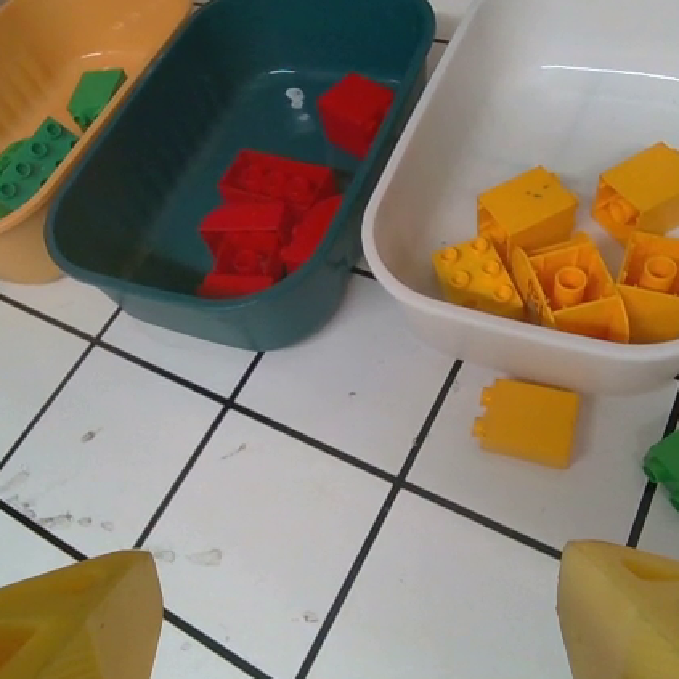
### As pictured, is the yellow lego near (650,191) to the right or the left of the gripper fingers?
Right

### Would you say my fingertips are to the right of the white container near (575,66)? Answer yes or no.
No

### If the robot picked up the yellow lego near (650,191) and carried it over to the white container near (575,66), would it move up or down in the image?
Up

